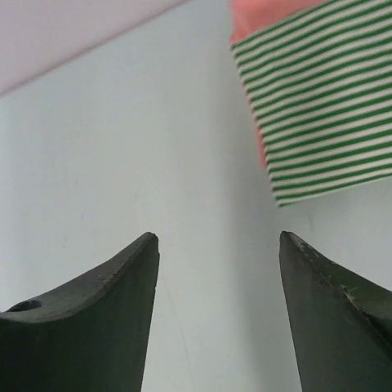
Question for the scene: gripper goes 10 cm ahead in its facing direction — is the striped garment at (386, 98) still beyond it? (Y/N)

Y

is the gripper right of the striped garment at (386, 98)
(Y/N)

N

